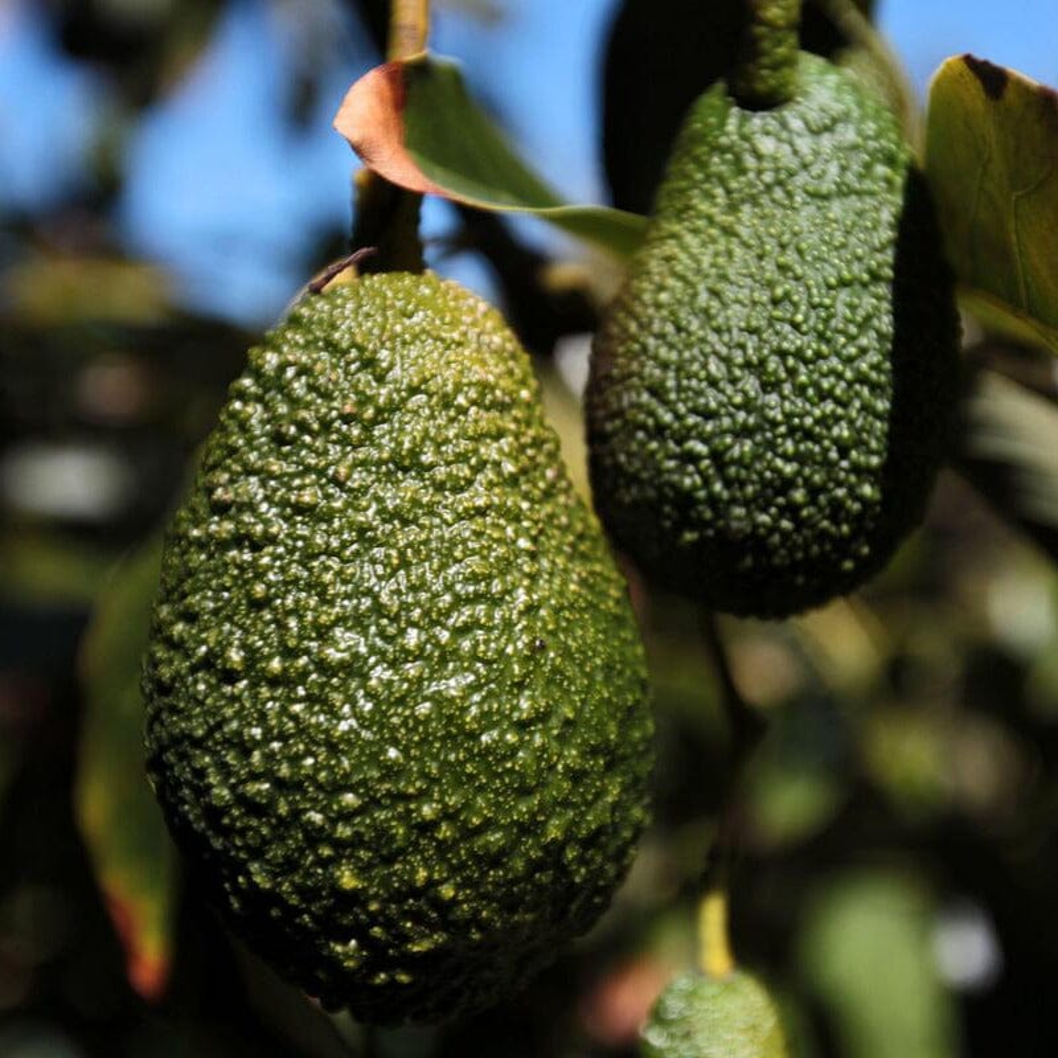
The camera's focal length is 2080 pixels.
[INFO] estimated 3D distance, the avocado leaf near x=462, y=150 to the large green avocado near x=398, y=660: 8.3 cm
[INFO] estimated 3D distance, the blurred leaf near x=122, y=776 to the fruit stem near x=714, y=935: 11.1 cm
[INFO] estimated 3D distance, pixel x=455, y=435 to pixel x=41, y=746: 19.2 cm
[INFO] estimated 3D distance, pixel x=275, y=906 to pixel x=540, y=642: 5.2 cm
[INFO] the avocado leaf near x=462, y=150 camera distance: 31.9 cm
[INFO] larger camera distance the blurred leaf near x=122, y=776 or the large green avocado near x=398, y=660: the blurred leaf
